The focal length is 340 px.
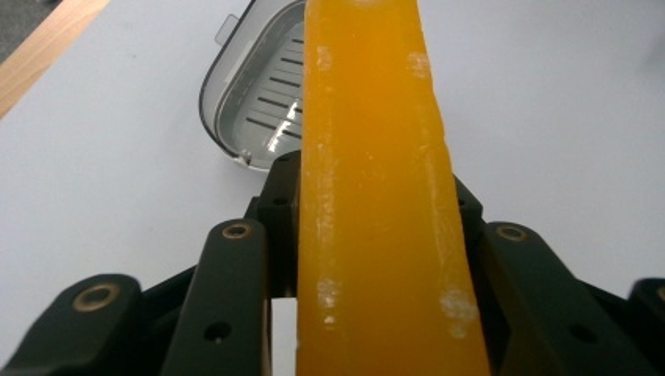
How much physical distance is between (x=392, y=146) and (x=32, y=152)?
0.999ft

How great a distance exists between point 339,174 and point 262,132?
14.8 centimetres

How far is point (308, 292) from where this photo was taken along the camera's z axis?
67 millimetres

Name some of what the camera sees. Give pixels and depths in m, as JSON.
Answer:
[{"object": "orange slab", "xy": [377, 195], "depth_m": 0.075}, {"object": "grey tray", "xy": [256, 101], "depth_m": 0.224}]

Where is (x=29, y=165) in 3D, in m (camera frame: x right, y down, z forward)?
(-0.231, -0.018, 0.257)

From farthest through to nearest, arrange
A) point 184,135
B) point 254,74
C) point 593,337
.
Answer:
point 184,135 → point 254,74 → point 593,337

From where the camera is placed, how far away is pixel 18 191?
0.252 metres

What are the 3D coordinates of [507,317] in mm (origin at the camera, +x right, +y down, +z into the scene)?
(32, 24, 62)

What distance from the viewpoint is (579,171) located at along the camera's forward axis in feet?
0.760

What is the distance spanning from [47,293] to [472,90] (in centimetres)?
33.3

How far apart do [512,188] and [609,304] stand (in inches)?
7.08

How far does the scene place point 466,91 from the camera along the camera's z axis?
249mm

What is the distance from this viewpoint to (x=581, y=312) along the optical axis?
0.180 feet

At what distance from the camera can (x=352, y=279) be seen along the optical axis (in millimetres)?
68

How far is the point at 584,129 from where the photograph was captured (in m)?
0.238

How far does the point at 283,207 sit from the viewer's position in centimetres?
8.3

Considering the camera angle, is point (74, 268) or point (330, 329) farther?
point (74, 268)

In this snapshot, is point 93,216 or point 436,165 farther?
point 93,216
